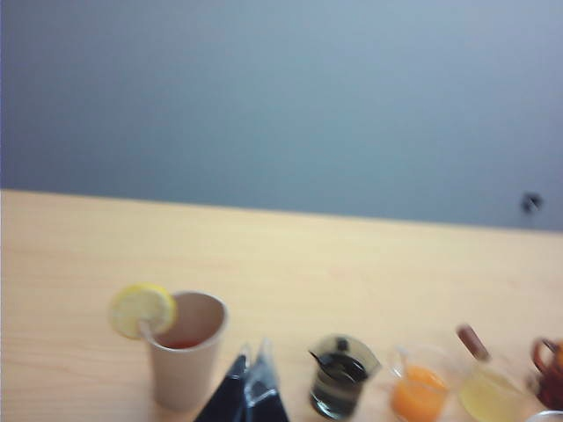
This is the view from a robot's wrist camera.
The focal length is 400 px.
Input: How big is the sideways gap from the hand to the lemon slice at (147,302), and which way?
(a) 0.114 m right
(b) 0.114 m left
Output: b
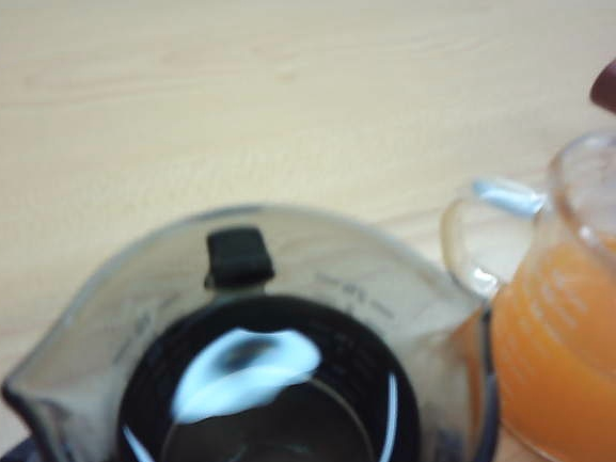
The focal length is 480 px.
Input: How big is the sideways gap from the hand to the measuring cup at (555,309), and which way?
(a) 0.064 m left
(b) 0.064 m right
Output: b
